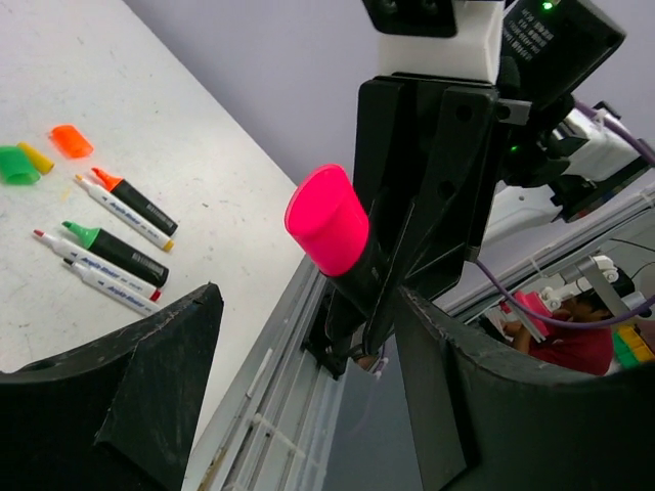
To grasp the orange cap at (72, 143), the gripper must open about 2.6 centimetres.
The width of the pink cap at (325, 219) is 2.4 centimetres.
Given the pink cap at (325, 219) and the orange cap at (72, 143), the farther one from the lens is the orange cap.
